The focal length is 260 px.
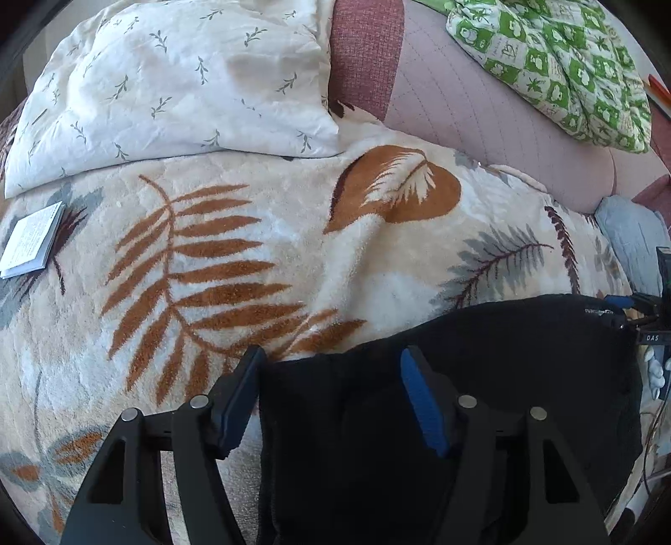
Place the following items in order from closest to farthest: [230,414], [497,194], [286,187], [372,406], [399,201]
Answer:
[230,414]
[372,406]
[286,187]
[399,201]
[497,194]

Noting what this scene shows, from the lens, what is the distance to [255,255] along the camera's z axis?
143mm

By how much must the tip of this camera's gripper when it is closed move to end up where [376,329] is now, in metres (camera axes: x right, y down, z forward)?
(0.024, -0.009, 0.008)

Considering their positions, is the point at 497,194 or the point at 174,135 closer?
the point at 174,135

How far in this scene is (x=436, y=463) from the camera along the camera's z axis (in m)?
0.09

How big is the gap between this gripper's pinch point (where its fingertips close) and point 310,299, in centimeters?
2.9

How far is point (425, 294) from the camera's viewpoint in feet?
0.52

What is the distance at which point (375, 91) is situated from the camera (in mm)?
242

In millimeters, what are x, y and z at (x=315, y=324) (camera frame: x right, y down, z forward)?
(-9, 21, 124)

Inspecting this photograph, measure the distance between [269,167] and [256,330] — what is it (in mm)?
127

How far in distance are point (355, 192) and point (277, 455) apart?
17.5 centimetres

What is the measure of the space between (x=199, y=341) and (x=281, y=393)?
0.158ft

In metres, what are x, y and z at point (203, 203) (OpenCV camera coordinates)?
(-0.087, -0.052, 0.150)

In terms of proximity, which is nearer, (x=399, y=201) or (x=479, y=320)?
(x=479, y=320)

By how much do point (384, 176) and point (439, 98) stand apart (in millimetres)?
175

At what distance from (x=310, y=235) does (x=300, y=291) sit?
40mm

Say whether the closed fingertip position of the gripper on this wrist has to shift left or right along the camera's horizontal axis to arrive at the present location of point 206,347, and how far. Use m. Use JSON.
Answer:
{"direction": "left", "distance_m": 0.062}

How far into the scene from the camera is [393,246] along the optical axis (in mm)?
170

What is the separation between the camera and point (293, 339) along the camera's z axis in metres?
0.12

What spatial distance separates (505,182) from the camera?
28.8 cm

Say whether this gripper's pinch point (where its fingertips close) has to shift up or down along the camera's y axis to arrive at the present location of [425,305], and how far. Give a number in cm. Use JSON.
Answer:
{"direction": "up", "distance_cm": 2.0}

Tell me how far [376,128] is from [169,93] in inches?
8.62

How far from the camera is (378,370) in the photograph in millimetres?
114

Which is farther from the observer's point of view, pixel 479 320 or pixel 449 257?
pixel 449 257

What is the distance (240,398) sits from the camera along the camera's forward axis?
0.08 metres

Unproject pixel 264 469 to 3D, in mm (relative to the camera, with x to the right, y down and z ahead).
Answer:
(-29, 78, 84)

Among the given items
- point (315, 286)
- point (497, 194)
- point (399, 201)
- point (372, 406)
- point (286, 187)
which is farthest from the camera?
point (497, 194)
